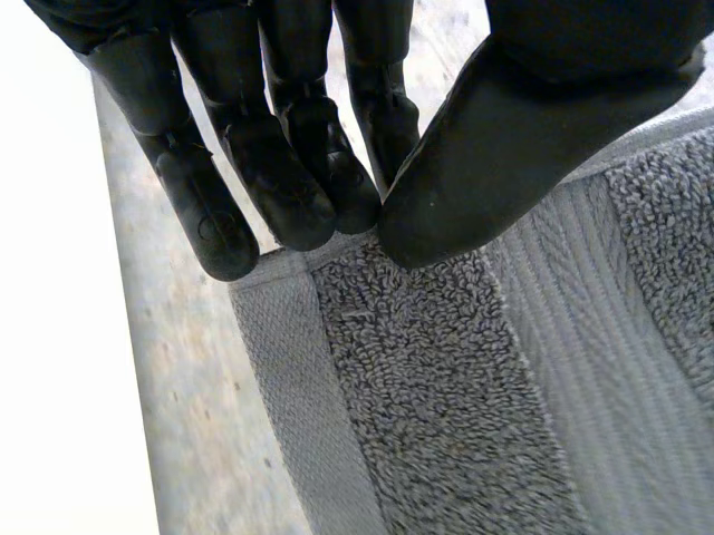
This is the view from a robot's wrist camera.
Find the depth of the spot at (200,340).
Around 534 millimetres.
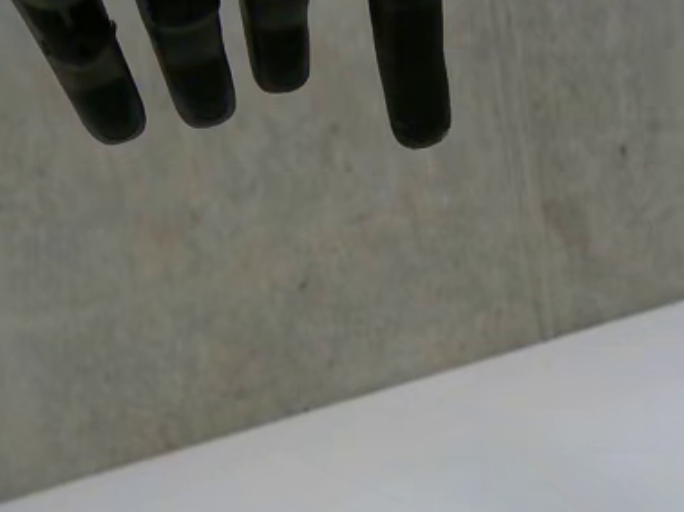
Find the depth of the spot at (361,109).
Around 565 millimetres.
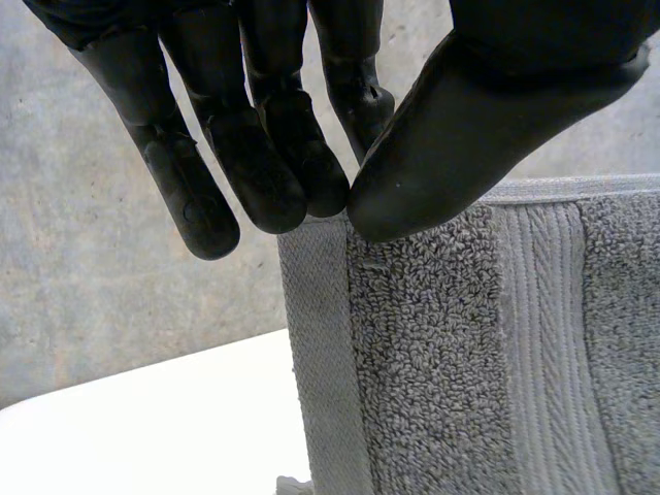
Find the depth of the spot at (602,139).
Around 824 millimetres.
